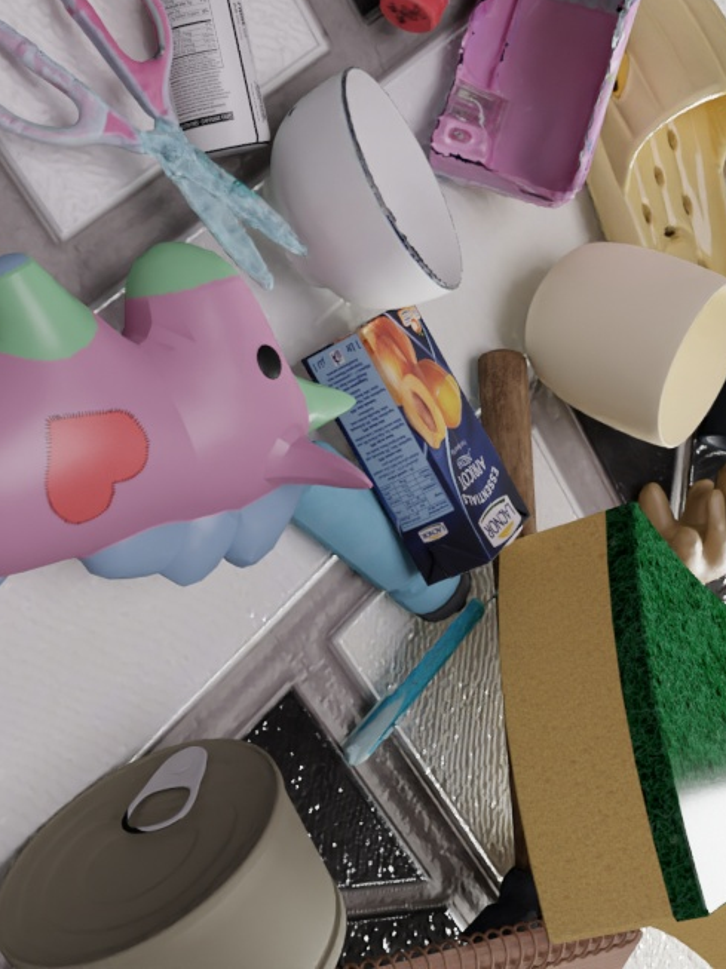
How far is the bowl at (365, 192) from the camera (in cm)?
64.3
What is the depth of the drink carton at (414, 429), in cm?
67.0
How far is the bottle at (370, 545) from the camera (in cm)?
68.6
